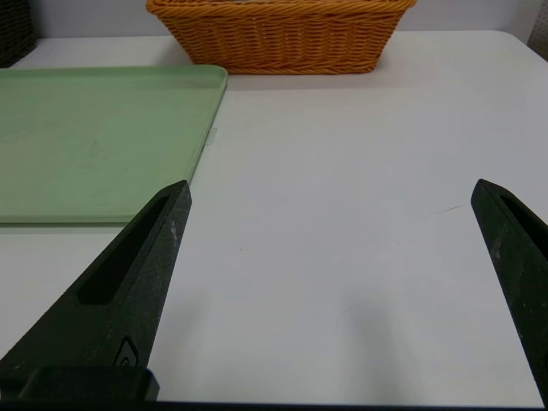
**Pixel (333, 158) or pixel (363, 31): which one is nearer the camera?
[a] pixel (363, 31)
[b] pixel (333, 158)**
b

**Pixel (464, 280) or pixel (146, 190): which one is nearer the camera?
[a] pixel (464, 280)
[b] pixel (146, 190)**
a

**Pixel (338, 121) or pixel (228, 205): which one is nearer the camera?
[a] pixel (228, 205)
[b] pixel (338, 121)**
a

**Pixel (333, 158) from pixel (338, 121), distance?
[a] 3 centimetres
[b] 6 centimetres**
b

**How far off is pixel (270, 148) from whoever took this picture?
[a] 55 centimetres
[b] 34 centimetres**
b

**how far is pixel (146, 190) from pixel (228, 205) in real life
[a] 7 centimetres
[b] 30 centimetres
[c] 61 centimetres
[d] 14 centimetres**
a

